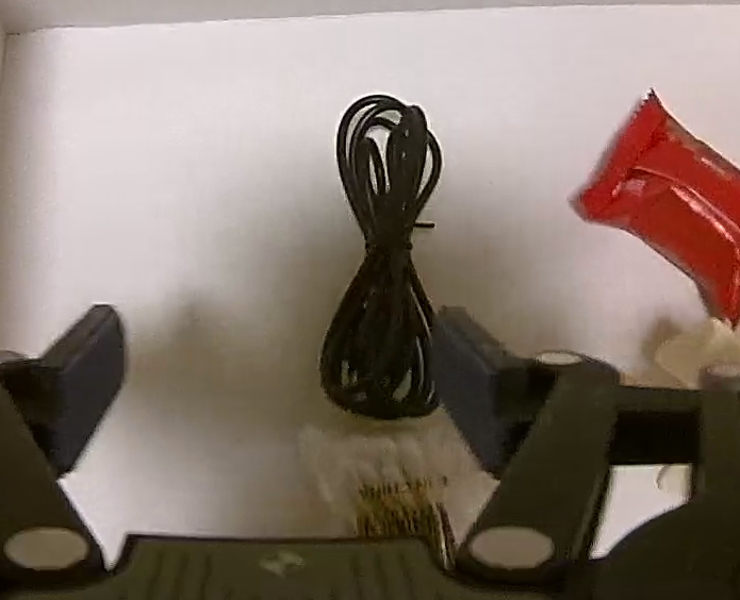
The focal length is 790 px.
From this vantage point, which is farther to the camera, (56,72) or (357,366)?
(56,72)

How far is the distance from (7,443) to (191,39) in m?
0.210

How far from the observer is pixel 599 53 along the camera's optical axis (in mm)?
275

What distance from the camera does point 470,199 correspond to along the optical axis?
0.836 ft

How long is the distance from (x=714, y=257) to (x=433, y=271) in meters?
0.090

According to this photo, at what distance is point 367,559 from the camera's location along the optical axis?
0.217 ft

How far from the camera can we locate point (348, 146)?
24.1cm

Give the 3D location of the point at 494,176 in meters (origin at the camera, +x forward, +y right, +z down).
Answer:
(0.258, 0.041, -0.040)

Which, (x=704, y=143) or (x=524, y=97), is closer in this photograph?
(x=704, y=143)

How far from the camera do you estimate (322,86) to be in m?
0.260

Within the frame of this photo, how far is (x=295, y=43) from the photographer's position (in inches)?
10.37

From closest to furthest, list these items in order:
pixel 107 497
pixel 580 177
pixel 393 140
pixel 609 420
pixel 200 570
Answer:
pixel 200 570 < pixel 609 420 < pixel 107 497 < pixel 393 140 < pixel 580 177

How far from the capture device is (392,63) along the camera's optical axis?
0.872ft

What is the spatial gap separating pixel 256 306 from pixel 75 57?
0.361ft

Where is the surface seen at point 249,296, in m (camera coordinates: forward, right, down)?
(0.239, -0.036, -0.001)

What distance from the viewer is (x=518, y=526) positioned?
71mm

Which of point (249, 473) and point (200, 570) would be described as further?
point (249, 473)

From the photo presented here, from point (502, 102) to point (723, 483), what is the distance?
0.210 m

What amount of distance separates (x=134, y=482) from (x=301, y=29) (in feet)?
0.532

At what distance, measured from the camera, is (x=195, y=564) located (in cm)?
6.4

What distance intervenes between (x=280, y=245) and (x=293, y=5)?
0.280 feet

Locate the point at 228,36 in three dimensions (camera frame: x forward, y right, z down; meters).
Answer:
(0.261, -0.049, -0.091)

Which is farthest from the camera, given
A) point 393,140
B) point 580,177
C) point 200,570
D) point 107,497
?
point 580,177
